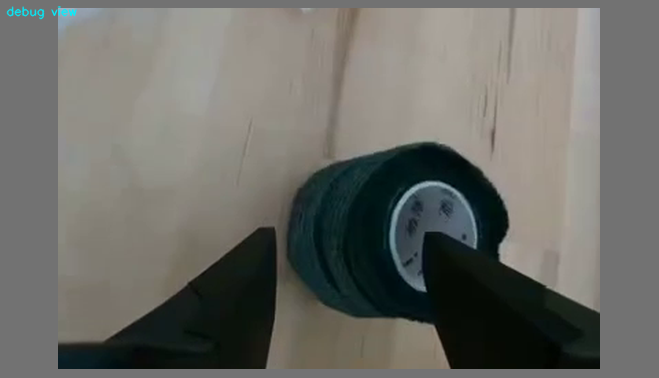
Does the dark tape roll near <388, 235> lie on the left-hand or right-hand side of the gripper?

Right

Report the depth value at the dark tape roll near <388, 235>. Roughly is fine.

5 inches

